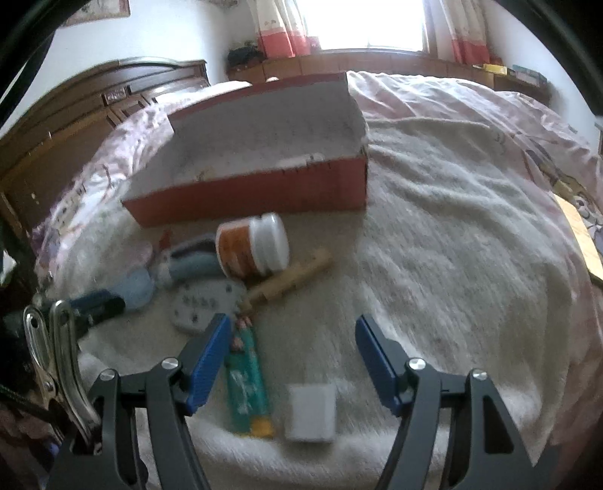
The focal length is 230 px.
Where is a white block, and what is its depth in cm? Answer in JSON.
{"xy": [311, 421], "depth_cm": 8.9}
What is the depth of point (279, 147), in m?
0.28
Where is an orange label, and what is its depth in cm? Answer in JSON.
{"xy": [233, 245], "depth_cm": 14.8}
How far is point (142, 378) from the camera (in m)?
0.06
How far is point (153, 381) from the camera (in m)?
0.06
